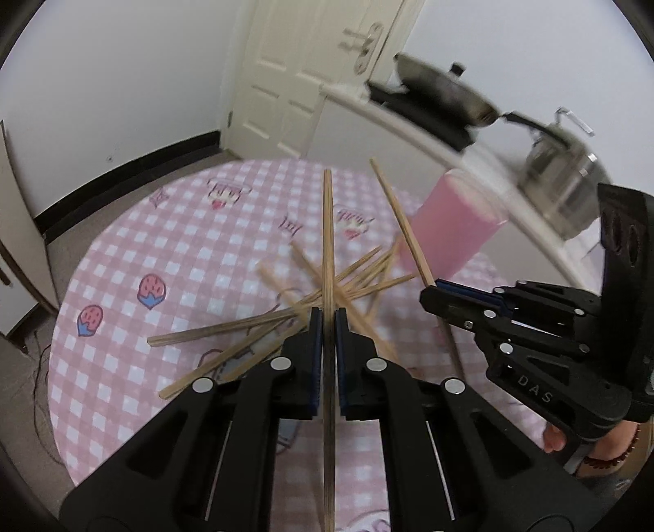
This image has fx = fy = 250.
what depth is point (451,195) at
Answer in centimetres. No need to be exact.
21
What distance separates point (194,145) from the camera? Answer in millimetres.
1378
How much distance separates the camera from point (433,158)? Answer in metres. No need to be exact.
0.44
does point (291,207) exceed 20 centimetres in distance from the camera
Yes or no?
yes
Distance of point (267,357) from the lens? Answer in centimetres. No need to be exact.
17
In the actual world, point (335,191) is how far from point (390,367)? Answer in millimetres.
278
